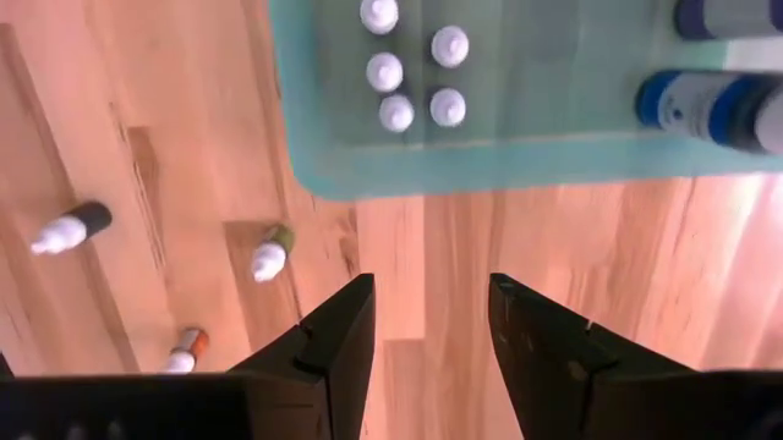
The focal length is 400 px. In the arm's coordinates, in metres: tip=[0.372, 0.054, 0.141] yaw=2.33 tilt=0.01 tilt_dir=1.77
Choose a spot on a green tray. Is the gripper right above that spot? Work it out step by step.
Green tray: pixel (491, 159)
Where the gripper would land: (410, 166)
Gap right in the picture ≈ 0.050 m
Gap up in the picture ≈ 0.003 m
Picture right, in the arm's axes = (cos(yaw), sin(yaw)) = (cos(2.33), sin(2.33)) = (-0.688, 0.725)
Picture up, in the arm's axes = (-sin(yaw), cos(yaw)) = (-0.725, -0.688)
Move = gap right · picture right + gap up · picture up = 0.050 · (-0.688, 0.725) + 0.003 · (-0.725, -0.688) = (-0.037, 0.034) m
Goal = tip + move = (0.372, 0.054) + (-0.037, 0.034) = (0.335, 0.088) m
Length of the move = √((-0.037)² + 0.034²) = 0.050 m
Lined up (within 0.02 m)? 0.050 ≥ 0.02, so no
